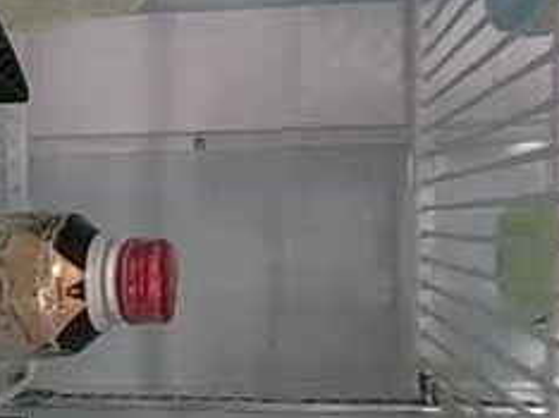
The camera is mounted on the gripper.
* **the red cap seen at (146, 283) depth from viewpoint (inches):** 8
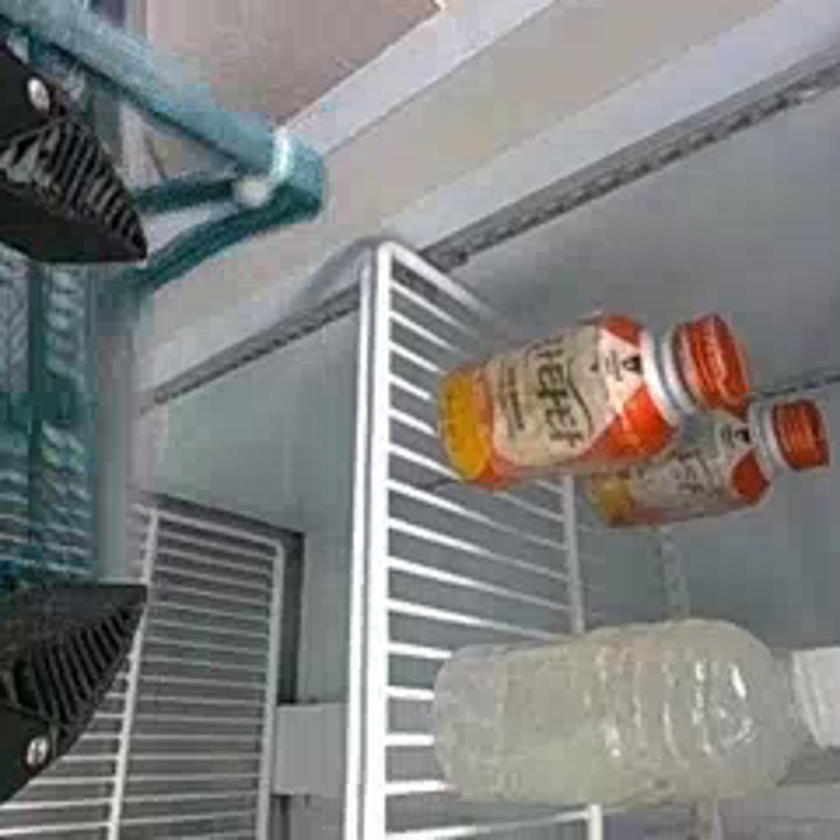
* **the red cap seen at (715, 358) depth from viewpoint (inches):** 12
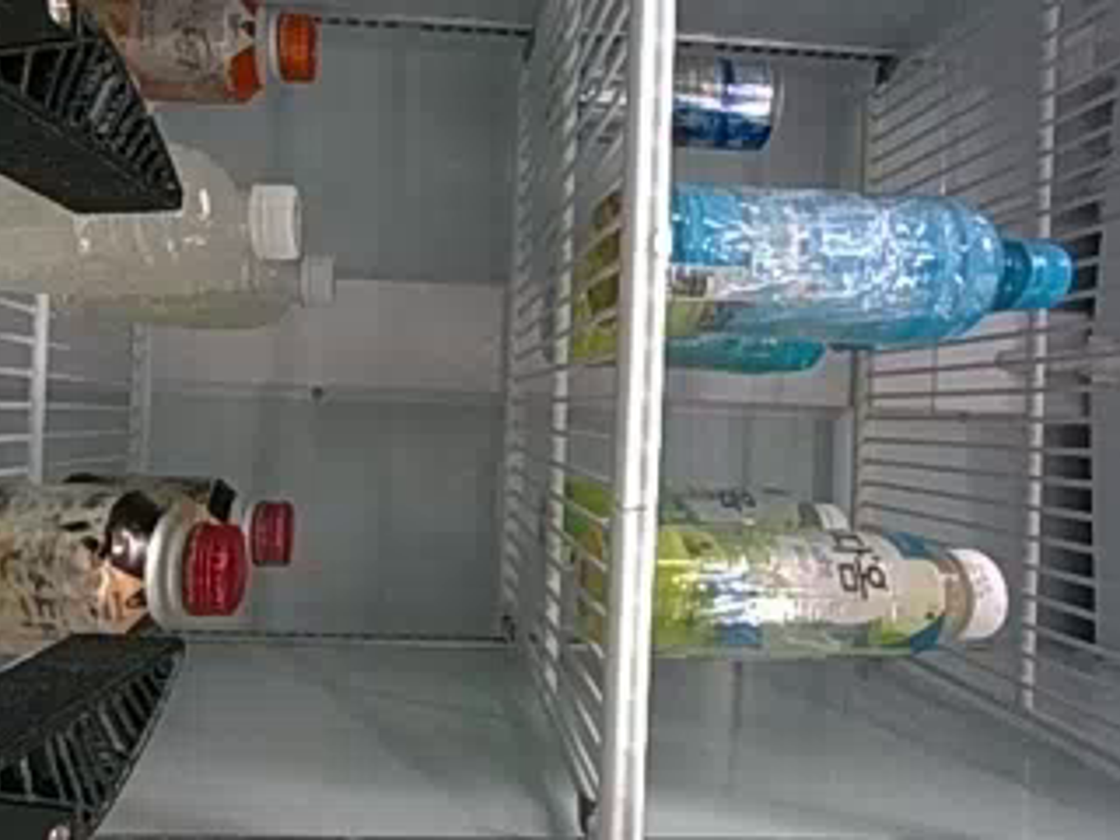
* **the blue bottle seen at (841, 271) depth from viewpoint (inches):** 12
